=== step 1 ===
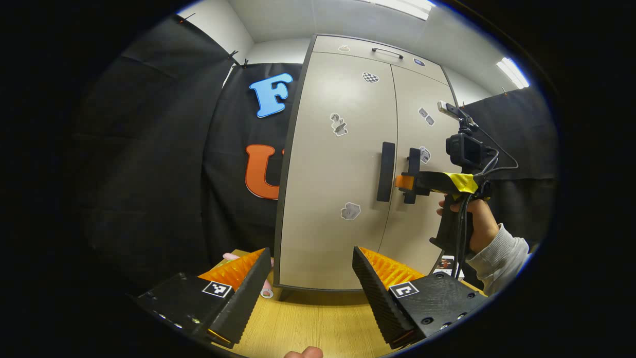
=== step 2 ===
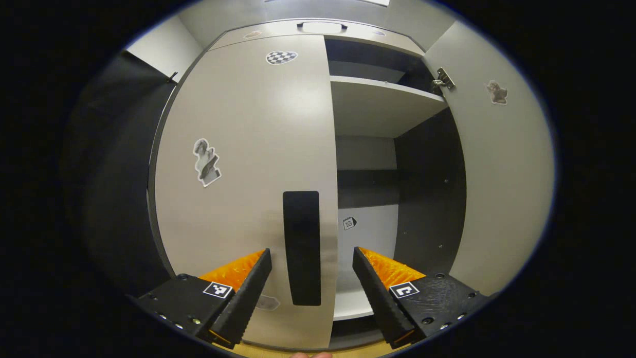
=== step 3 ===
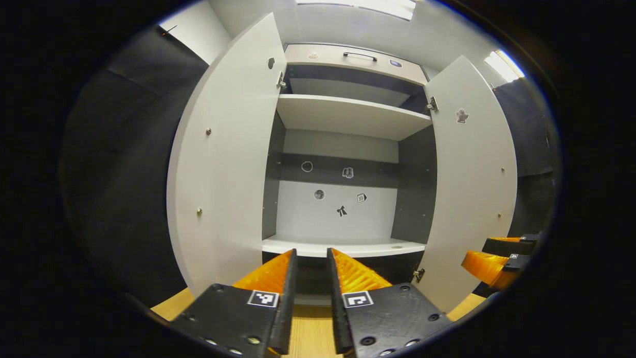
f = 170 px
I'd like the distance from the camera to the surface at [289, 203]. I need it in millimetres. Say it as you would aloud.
five hundred seventy-five millimetres

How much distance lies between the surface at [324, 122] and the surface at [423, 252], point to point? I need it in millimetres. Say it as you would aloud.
five hundred thirty-nine millimetres

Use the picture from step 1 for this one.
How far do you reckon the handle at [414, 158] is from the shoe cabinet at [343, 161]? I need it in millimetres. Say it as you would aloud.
one hundred fifty-seven millimetres

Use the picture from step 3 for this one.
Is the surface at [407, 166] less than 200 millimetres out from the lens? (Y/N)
N

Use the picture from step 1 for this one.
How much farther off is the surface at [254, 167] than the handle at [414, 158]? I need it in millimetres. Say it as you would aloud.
four hundred twenty-seven millimetres

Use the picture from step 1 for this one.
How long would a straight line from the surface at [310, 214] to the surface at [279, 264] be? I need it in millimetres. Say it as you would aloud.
one hundred sixty-six millimetres

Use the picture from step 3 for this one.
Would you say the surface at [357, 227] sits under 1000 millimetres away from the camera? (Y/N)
Y

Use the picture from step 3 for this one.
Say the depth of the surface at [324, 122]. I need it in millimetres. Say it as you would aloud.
five hundred eight millimetres

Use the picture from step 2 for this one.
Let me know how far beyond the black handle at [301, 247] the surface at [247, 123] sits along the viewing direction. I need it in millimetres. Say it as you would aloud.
thirty-eight millimetres

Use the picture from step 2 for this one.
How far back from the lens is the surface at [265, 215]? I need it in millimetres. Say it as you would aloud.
one hundred forty-seven millimetres

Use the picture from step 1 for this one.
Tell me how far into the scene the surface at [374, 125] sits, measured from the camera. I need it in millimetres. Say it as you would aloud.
three hundred forty millimetres

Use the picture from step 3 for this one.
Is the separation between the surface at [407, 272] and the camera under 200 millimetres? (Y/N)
N

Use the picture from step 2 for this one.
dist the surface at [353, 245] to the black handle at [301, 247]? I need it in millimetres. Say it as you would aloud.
three hundred eighty-five millimetres

